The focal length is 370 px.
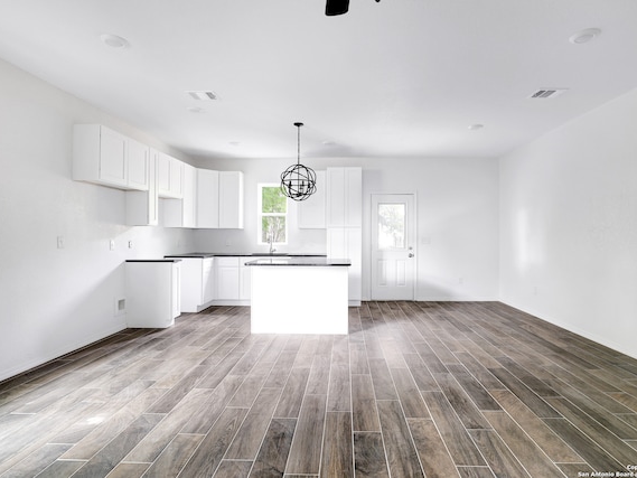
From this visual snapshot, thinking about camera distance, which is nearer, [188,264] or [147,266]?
[147,266]

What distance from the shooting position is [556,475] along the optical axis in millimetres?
1910

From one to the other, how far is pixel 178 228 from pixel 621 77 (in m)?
6.41

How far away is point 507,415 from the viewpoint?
2.56 metres

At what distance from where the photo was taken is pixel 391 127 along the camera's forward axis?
17.2 ft

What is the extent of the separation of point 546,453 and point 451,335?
105 inches

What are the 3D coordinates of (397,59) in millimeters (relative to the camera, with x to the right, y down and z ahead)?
(690, -1558, 3262)

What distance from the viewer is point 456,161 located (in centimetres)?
731

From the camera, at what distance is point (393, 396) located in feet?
9.44

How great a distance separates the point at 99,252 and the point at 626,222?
19.7 feet

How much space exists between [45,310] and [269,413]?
265cm

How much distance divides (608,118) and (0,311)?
6.50 m

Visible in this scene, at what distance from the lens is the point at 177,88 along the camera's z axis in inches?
154

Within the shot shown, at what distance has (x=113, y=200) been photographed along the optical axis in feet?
15.6

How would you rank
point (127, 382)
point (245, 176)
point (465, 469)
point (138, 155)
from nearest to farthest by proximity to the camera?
point (465, 469), point (127, 382), point (138, 155), point (245, 176)

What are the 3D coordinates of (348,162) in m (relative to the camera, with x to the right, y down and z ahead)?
(0.59, -1.49, 7.34)

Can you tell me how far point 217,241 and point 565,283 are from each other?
19.2ft

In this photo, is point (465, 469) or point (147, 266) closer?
point (465, 469)

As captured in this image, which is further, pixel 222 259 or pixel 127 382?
pixel 222 259

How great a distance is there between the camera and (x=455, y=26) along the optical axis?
2.73m

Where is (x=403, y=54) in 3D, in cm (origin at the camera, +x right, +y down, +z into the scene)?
(72, -156, 316)

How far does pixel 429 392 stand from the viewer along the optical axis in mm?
2962

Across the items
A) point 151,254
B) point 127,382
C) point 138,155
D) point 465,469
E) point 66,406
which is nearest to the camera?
point 465,469
